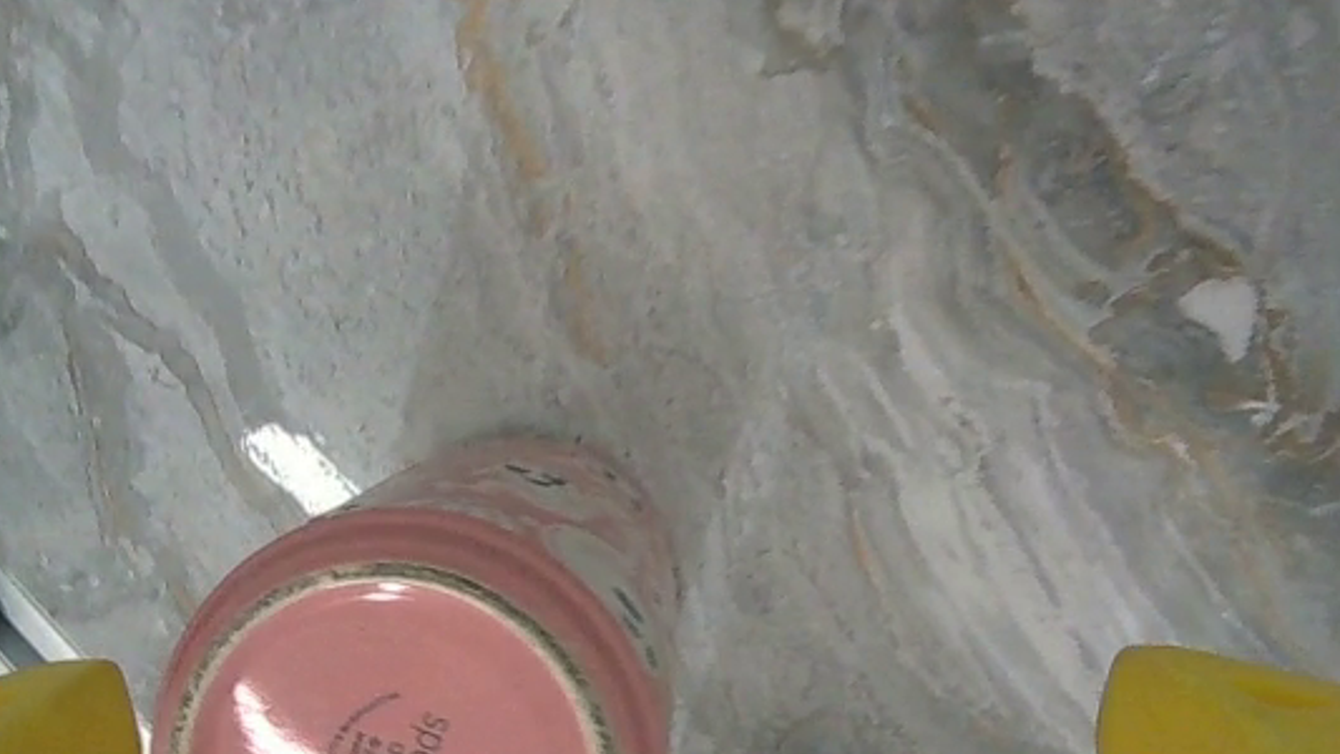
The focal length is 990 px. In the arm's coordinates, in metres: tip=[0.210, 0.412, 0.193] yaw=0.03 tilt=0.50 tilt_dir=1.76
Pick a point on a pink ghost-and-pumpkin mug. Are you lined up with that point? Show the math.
Pink ghost-and-pumpkin mug: at (413, 712)
Where the gripper would land: (675, 495)
Gap right in the image ≈ -0.038 m
Gap up in the image ≈ -0.020 m
Image right, in the arm's axes = (cos(yaw), sin(yaw)) = (cos(0.03), sin(0.03)) = (1.000, 0.030)
Image up, in the arm's axes = (-sin(yaw), cos(yaw)) = (-0.030, 1.000)
Move = gap right · image right + gap up · image up = -0.038 · (1.000, 0.030) + (-0.020) · (-0.030, 1.000) = (-0.037, -0.021) m
Target = tip + move = (0.210, 0.412) + (-0.037, -0.021) = (0.173, 0.391) m
Length of the move = √((-0.037)² + (-0.021)²) = 0.043 m
Lined up (within 0.02 m)? 0.043 ≥ 0.02, so no
